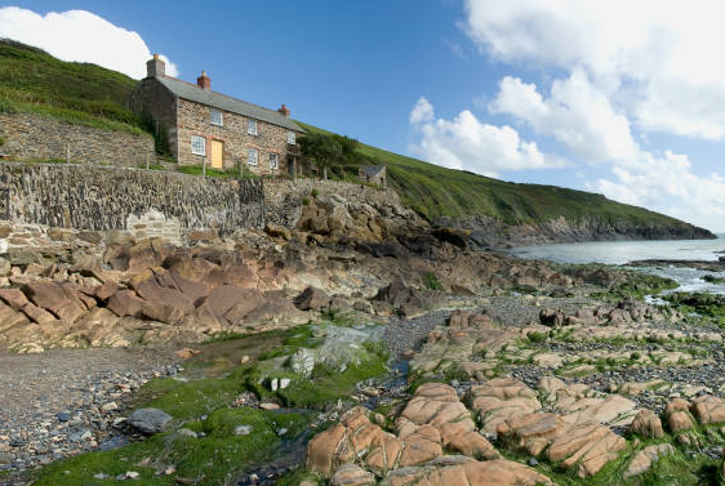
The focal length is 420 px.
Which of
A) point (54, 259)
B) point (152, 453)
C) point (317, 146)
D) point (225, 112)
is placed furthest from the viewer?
point (317, 146)

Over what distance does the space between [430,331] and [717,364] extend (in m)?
9.08

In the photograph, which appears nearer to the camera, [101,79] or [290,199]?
[290,199]

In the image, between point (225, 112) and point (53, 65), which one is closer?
point (225, 112)

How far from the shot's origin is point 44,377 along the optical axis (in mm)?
11773

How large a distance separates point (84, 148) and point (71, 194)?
9.97 metres

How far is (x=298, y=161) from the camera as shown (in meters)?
47.6

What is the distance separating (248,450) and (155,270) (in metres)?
14.0

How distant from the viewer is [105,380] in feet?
38.5

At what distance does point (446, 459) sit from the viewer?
6.75m

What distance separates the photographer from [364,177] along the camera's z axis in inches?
2389

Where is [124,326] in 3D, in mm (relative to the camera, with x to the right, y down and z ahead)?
(-9037, 3190, 16154)

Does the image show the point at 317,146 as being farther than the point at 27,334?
Yes

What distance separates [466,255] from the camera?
40.2 metres

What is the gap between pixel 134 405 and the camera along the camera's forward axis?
1033 centimetres

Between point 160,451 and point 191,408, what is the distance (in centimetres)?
191

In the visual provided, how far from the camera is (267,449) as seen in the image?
8558 millimetres

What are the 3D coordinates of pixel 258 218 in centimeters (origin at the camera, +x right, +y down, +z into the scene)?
(-831, -196, 3385)

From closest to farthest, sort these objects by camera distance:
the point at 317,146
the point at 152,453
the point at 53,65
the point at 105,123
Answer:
the point at 152,453, the point at 105,123, the point at 317,146, the point at 53,65

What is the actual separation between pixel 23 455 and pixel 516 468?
8.81m

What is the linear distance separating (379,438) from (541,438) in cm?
282

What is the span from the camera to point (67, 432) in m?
8.89

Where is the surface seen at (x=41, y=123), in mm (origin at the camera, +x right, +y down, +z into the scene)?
(-21417, -8021, 28518)
